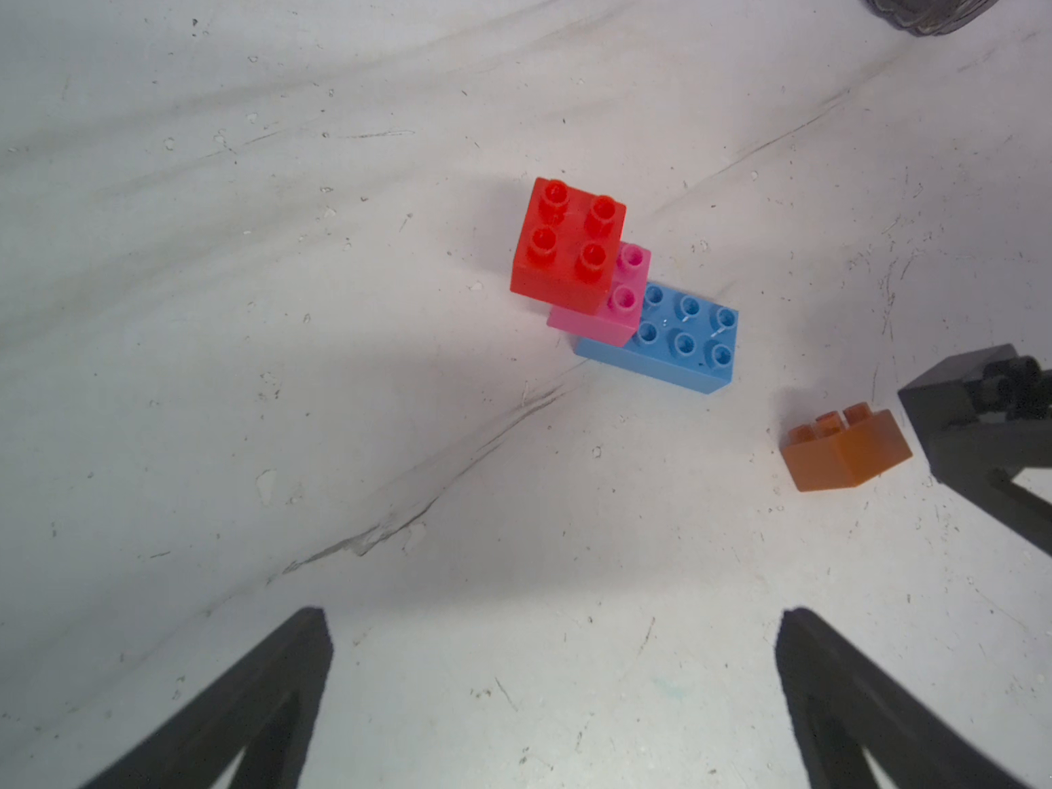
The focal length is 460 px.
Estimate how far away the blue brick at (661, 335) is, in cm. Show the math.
True size ≈ 3.6 cm
Edge pixels: (649, 376), (675, 290)
Apparent size = sqrt((675 - 649)^2 + (376 - 290)^2) = 90 px
Depth = focal length * true size / apparent size = 460 * 3.6 / 90 = 18.4 cm
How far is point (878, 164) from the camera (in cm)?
26.1
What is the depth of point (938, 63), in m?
0.294
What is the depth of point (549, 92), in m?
0.232
